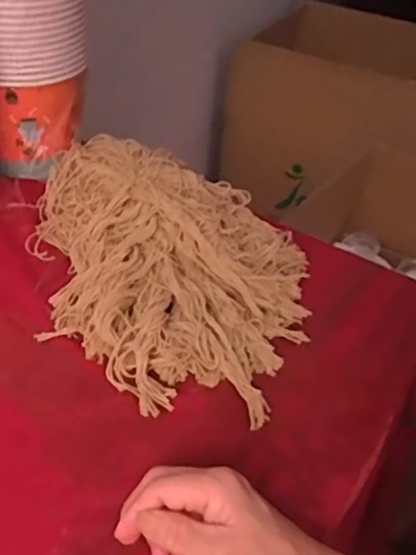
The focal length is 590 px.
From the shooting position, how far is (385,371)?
576 millimetres

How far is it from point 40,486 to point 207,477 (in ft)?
0.487

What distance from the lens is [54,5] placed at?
24.67 inches

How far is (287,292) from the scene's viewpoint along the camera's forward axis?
0.623 meters

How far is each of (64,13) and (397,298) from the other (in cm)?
47.6

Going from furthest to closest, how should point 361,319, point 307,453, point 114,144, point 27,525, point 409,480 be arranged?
point 409,480 > point 114,144 > point 361,319 > point 307,453 > point 27,525

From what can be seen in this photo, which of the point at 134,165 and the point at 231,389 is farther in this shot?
the point at 134,165

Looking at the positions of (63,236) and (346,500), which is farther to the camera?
(63,236)

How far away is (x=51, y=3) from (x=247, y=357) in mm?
423

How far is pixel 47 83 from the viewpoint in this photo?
670mm

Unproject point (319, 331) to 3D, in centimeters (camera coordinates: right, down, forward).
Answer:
(11.0, 5.4, 59.9)

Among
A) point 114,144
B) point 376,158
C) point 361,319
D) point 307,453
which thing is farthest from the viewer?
point 376,158

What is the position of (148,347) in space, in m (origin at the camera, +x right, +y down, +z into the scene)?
(-0.053, 0.062, 0.521)

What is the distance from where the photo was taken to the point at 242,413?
0.512 m

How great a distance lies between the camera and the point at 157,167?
0.655m

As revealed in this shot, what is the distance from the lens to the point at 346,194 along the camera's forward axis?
1.294 meters

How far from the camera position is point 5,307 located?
0.578m

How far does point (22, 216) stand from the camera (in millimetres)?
691

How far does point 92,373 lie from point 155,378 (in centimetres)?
5.7

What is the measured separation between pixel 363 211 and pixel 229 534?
106.6 centimetres

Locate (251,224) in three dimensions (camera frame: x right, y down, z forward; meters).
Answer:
(0.048, -0.059, 0.667)

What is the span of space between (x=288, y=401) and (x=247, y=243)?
0.187 metres

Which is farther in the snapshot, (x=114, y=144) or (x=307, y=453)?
(x=114, y=144)
